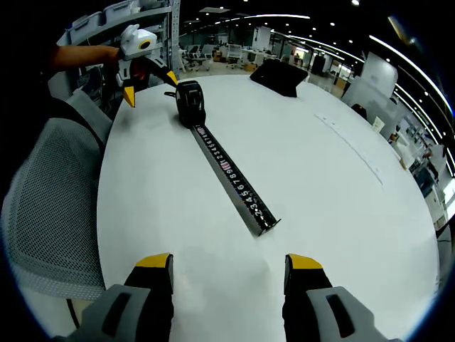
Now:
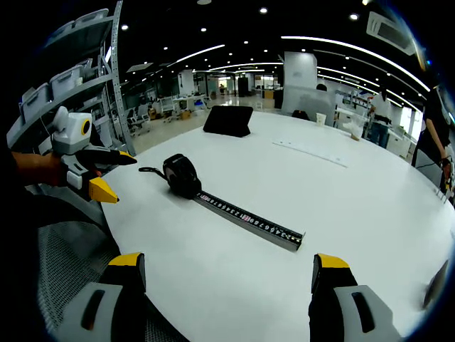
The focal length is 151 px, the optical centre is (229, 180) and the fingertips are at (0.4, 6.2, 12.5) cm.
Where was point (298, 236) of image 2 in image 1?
[270, 219]
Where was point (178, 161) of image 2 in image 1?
[188, 85]
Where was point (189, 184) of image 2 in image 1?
[192, 112]
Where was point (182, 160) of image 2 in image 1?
[192, 86]
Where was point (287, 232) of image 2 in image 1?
[260, 206]
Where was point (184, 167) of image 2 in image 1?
[191, 93]
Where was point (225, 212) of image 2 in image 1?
[208, 151]
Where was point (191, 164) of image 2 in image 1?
[201, 93]
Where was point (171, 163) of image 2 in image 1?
[181, 86]
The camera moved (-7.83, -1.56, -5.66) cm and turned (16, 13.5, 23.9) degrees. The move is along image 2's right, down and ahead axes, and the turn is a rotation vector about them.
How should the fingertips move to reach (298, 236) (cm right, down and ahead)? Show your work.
Match in image 1: (270, 219)
Lens distortion: too large to triangulate
Depth by eye ~ 21.4 cm
Right of the camera ~ 11.2 cm
Down from the camera ~ 8.9 cm
From the fingertips = (right, down, depth) - fingertips = (11.2, 8.9, 21.4) - (0.4, 6.2, 12.5) = (10.8, 2.7, 8.9) cm
Is that point where the fingertips would close? no
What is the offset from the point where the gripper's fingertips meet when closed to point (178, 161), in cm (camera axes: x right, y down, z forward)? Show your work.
Match in image 1: (188, 85)
Lens distortion: too large to triangulate
Depth by eye ~ 29.2 cm
Right of the camera ~ -10.4 cm
Down from the camera ~ -4.0 cm
From the fingertips = (right, down, depth) - fingertips = (-10.4, -4.0, 29.2) - (0.4, 6.2, 12.5) = (-10.8, -10.2, 16.7) cm
Is that point where the fingertips would close? no
